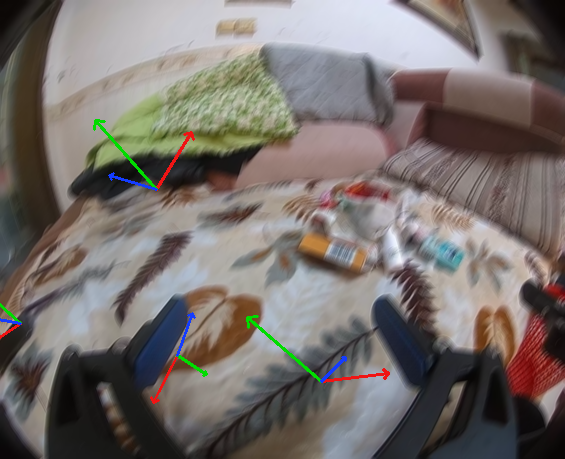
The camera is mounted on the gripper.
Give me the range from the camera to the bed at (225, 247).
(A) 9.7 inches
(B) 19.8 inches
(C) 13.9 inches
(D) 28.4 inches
C
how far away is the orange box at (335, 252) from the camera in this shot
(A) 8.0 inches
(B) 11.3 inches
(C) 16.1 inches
B
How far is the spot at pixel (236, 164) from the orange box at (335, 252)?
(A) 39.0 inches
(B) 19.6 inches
B
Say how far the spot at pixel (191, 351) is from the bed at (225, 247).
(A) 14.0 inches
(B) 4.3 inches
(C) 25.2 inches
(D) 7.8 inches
D
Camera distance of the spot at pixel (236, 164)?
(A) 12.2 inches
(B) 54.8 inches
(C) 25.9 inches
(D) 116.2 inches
C
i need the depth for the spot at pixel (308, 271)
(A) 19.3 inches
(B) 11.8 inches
B
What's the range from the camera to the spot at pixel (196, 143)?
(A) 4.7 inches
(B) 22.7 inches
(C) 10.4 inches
B
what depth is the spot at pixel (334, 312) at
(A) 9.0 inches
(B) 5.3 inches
A
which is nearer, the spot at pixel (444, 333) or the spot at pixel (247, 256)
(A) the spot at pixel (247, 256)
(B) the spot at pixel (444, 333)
B
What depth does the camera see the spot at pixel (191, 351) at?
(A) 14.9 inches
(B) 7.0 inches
B
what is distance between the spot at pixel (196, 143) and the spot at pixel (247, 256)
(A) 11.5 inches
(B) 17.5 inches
B
